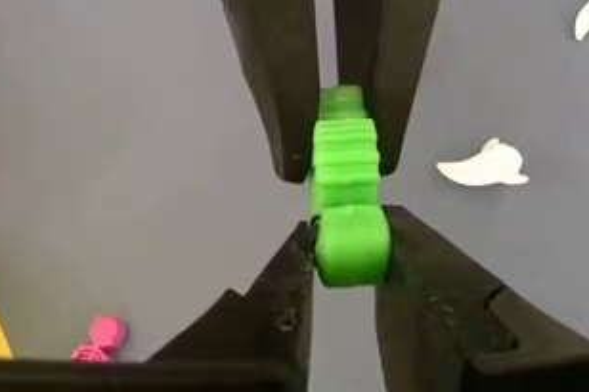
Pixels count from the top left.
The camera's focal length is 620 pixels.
[request] Before I do anything, I need to know how wide the green Halloween decoration is. In meters, please. Answer in a sentence.
[reply] The green Halloween decoration is roughly 0.011 m across.
